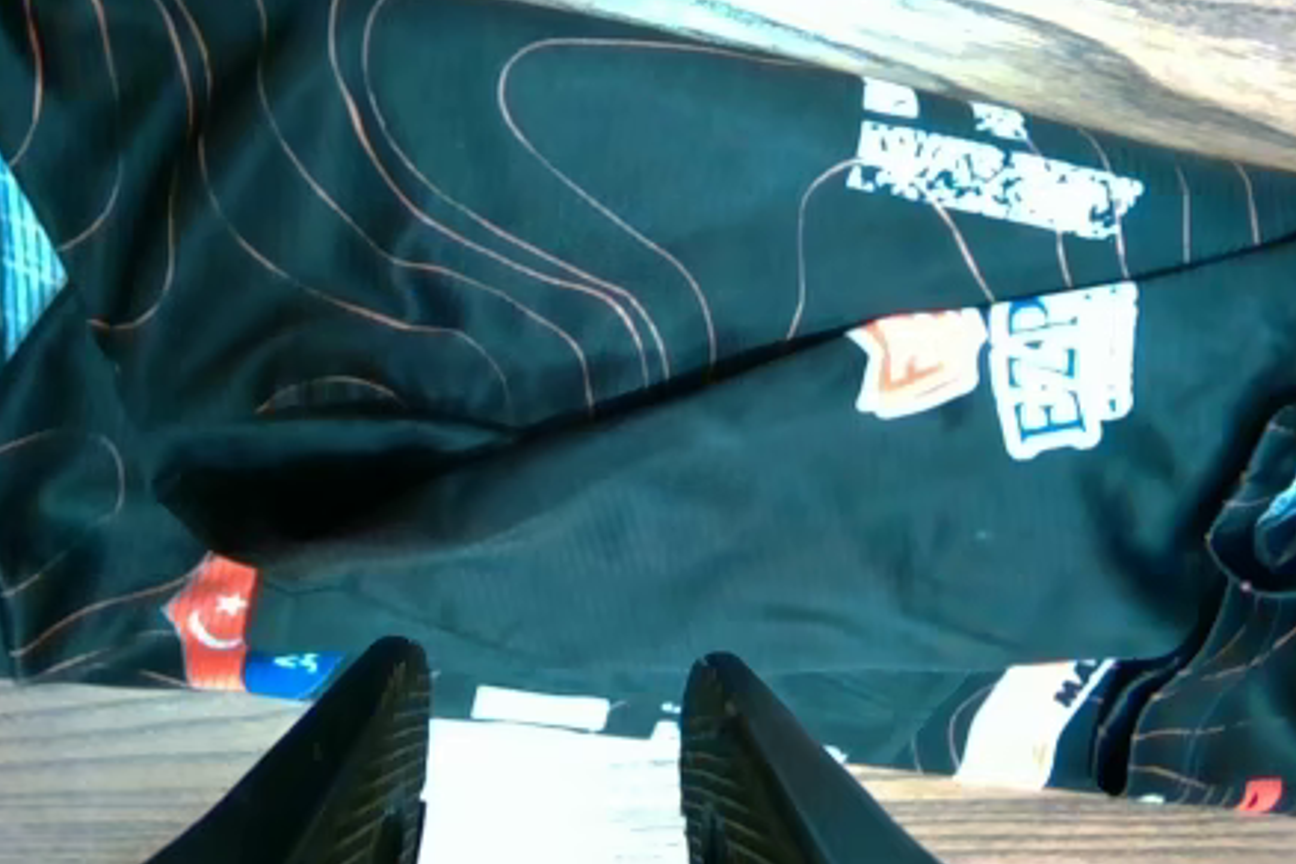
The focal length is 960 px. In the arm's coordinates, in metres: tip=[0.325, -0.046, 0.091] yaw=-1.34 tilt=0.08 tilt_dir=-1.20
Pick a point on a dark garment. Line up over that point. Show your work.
Dark garment: pixel (548, 338)
Spot straight below the gripper: (521, 328)
Gap right in the image: about 0.006 m
Gap up in the image: about -0.002 m
Image right, in the arm's axes = (cos(yaw), sin(yaw)) = (cos(-1.34), sin(-1.34)) = (0.229, -0.973)
Image up, in the arm's axes = (-sin(yaw), cos(yaw)) = (0.973, 0.229)
Move = gap right * image right + gap up * image up = 0.006 * (0.229, -0.973) + (-0.002) * (0.973, 0.229) = (-0.001, -0.006) m
Target = tip + move = (0.325, -0.046) + (-0.001, -0.006) = (0.324, -0.052) m
Distance to move = sqrt((-0.001)^2 + (-0.006)^2) = 0.006 m
Already lined up (within 0.02 m)? 0.006 < 0.02, so yes
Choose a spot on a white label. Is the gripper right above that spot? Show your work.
White label: pixel (1043, 690)
Spot straight below the gripper: (521, 328)
Gap right in the image: about 0.131 m
Gap up in the image: about -0.107 m
Image right, in the arm's axes = (cos(yaw), sin(yaw)) = (cos(-1.34), sin(-1.34)) = (0.229, -0.973)
Image up, in the arm's axes = (-sin(yaw), cos(yaw)) = (0.973, 0.229)
Move = gap right * image right + gap up * image up = 0.131 * (0.229, -0.973) + (-0.107) * (0.973, 0.229) = (-0.074, -0.152) m
Target = tip + move = (0.325, -0.046) + (-0.074, -0.152) = (0.251, -0.198) m
Distance to move = sqrt((-0.074)^2 + (-0.152)^2) = 0.169 m
Lined up (within 0.02 m)? 0.169 >= 0.02, so no
